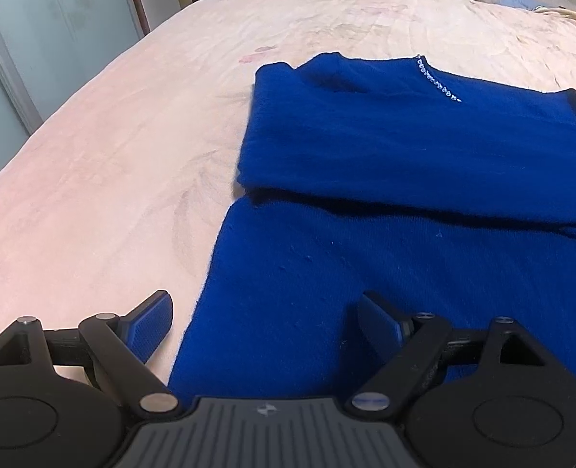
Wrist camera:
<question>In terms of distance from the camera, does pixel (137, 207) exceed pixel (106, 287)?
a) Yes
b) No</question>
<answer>a</answer>
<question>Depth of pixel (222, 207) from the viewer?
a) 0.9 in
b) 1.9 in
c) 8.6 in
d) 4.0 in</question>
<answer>c</answer>
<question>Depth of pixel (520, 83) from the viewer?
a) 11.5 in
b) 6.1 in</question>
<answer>a</answer>
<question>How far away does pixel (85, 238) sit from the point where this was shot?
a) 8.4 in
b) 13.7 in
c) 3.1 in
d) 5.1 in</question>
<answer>a</answer>
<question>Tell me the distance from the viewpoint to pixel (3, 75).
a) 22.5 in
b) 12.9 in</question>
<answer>a</answer>
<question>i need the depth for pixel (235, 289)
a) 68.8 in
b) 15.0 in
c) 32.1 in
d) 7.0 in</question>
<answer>d</answer>
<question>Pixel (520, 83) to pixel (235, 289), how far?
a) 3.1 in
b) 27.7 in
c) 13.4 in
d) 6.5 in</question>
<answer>c</answer>
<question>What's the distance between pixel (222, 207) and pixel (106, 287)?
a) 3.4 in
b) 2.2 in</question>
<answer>a</answer>
